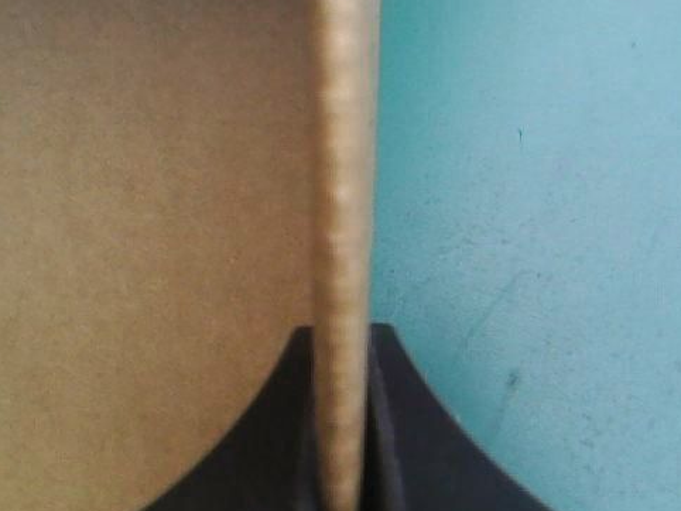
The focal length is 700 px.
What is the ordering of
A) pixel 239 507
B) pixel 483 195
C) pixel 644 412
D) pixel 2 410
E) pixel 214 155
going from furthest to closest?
pixel 483 195 → pixel 644 412 → pixel 2 410 → pixel 214 155 → pixel 239 507

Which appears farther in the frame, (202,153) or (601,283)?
(601,283)

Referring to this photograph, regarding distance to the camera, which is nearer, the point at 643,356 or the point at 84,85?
the point at 84,85

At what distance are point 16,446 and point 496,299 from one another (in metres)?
0.27

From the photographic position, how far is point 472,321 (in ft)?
1.29

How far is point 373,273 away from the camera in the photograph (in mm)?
412

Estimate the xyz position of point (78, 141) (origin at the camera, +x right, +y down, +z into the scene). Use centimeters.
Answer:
(-6.4, -2.8, 17.0)

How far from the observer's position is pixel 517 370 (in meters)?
0.38

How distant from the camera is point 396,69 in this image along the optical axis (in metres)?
0.45

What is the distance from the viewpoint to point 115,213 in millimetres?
173

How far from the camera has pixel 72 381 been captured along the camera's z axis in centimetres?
18.5

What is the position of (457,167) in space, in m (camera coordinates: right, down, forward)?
(0.071, -0.054, 0.421)

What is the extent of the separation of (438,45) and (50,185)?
0.33 meters

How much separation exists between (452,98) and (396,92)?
37mm

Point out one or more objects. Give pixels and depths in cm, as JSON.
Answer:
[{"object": "box", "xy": [98, 196], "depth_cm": 17.3}]

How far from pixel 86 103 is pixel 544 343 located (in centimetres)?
28.5

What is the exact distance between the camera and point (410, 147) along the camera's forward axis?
1.415ft

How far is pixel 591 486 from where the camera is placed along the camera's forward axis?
356mm
